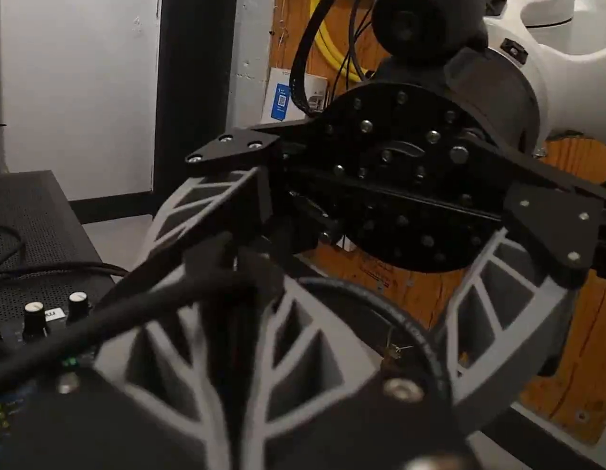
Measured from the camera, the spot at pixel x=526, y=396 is 106.0 cm away.
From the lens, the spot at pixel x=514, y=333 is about 10.6 cm away.
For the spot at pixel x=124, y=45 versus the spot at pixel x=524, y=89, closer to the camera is the spot at pixel x=524, y=89.
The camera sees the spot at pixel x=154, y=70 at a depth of 174.2 cm.
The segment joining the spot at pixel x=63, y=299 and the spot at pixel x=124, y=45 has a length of 159.5 cm.
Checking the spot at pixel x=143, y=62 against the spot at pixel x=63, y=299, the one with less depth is the spot at pixel x=63, y=299.
